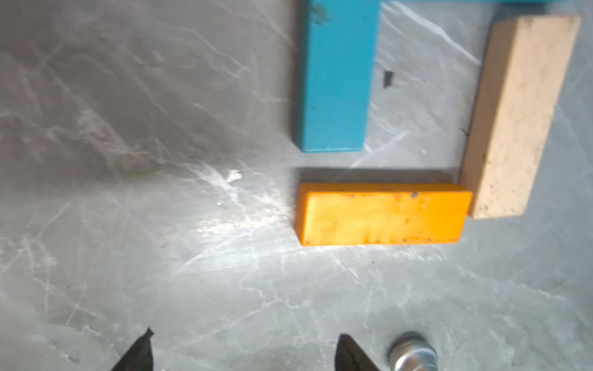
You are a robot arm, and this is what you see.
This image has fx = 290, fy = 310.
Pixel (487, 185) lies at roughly 17 centimetres from the camera.
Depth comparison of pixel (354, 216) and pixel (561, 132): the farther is pixel (561, 132).
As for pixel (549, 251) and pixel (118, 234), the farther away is pixel (549, 251).
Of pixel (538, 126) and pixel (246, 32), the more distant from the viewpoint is pixel (538, 126).
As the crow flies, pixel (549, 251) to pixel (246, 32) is 22 centimetres.
